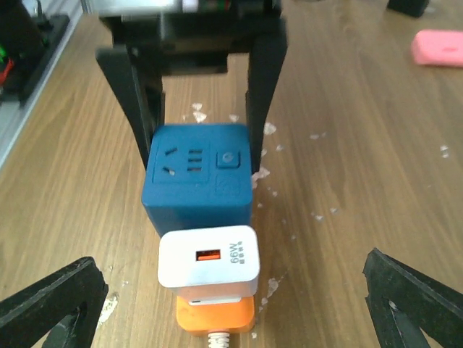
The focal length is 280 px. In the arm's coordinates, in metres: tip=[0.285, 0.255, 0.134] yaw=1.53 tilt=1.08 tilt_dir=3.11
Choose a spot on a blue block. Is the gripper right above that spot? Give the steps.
Blue block: pixel (198, 186)
Spot straight below the gripper: (237, 318)
Error right in the image ≈ -0.019 m
Error up in the image ≈ 0.055 m
Image right, in the arm's axes = (cos(yaw), sin(yaw)) = (cos(1.53), sin(1.53)) = (0.041, 0.999)
Image up, in the arm's axes = (-sin(yaw), cos(yaw)) = (-0.999, 0.041)
Move = error right × image right + error up × image up = -0.019 × (0.041, 0.999) + 0.055 × (-0.999, 0.041) = (-0.056, -0.017) m
Target = tip + move = (0.285, 0.255) + (-0.056, -0.017) = (0.229, 0.238) m
Length of the move = √((-0.056)² + (-0.017)²) = 0.059 m
Lined up (within 0.02 m)? 0.059 ≥ 0.02, so no
